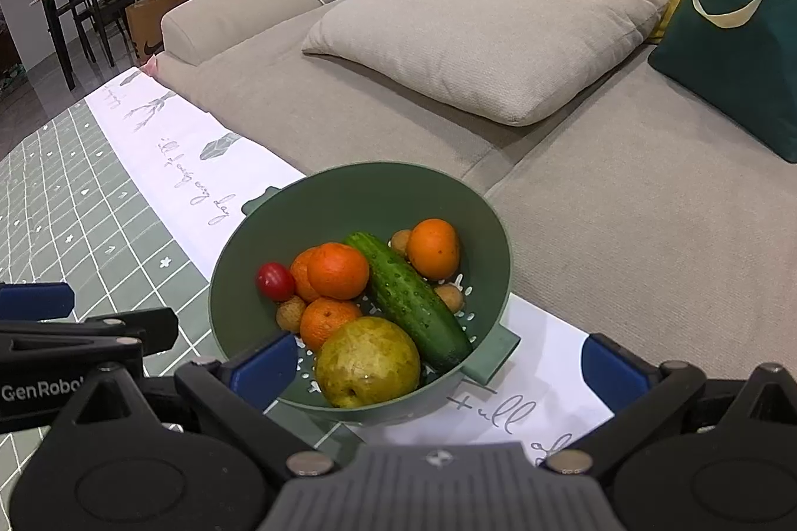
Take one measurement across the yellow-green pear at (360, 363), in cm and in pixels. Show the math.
Physical size ≈ 6.1 cm
Edge pixels: (315, 378), (416, 346)
Apparent size = √((416 − 315)² + (378 − 346)²) = 106 px
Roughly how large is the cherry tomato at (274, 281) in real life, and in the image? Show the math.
Physical size ≈ 3.0 cm
Edge pixels: (264, 264), (286, 300)
Apparent size = √((286 − 264)² + (300 − 264)²) = 42 px
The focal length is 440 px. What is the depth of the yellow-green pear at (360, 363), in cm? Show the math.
Distance = focal length × physical size / apparent size = 440 × 6.1 / 106 = 25.3 cm
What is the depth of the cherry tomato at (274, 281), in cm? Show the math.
Distance = focal length × physical size / apparent size = 440 × 3.0 / 42 = 31.4 cm
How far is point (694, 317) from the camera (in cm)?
28.9
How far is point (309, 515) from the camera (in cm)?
4.5
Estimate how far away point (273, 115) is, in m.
0.545
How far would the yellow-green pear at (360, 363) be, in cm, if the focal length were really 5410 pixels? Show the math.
Distance = focal length × physical size / apparent size = 5410 × 6.1 / 106 = 311.3 cm
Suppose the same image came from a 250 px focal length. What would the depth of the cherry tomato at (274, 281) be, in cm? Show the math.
Distance = focal length × physical size / apparent size = 250 × 3.0 / 42 = 17.9 cm
